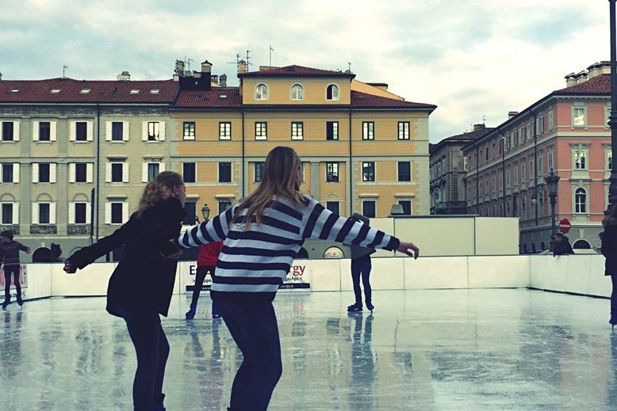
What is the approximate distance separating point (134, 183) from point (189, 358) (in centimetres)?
5531

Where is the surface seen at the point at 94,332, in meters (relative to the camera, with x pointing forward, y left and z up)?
(13.31, 3.05, -1.82)

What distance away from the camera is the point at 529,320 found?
48.5 feet

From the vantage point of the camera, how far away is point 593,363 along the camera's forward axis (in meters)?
9.12

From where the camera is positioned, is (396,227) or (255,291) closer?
(255,291)

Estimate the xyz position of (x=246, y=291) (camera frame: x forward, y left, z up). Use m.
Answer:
(4.50, 0.30, -0.42)

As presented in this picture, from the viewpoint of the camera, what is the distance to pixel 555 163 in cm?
6810

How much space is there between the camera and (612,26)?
65.7 feet

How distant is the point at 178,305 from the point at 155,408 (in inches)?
631

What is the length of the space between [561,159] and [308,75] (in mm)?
19767

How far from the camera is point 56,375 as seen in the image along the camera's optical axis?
8.63 metres

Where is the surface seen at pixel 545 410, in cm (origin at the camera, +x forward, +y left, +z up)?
(643, -165, -143)

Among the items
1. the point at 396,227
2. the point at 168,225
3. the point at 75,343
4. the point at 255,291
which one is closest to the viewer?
the point at 255,291

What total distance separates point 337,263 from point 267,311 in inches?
966

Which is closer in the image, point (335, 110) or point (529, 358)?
point (529, 358)

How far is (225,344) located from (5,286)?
38.1ft

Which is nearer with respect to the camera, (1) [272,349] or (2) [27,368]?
(1) [272,349]

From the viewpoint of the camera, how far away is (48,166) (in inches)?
2516

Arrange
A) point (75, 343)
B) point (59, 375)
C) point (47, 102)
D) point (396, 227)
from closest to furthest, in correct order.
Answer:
point (59, 375) → point (75, 343) → point (396, 227) → point (47, 102)

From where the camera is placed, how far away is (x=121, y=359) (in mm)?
9790

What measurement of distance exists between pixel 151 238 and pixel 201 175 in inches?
2345

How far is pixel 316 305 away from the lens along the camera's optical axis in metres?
20.3

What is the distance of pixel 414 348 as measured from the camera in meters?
10.6
